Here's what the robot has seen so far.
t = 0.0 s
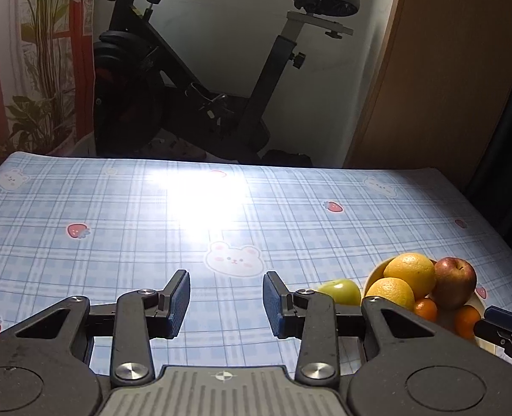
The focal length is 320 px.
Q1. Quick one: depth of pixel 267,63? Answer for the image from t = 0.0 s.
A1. Its depth is about 88.9 cm.

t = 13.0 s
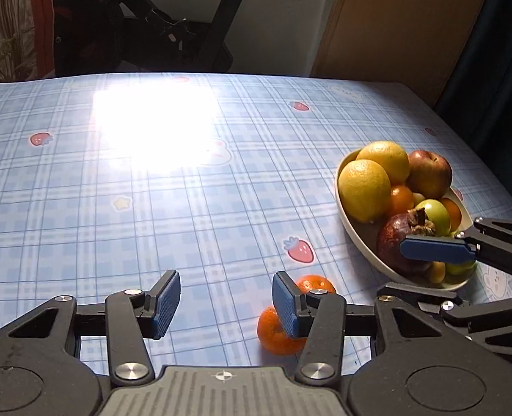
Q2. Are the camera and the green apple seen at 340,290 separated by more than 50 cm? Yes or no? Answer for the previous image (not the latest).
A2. No

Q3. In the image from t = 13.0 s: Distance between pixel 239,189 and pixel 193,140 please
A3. Straight line: 8.4 cm.

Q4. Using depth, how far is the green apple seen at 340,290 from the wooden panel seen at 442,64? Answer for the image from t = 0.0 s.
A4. About 52.7 cm apart.

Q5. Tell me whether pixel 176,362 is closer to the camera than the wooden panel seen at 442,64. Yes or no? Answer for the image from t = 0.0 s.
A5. Yes

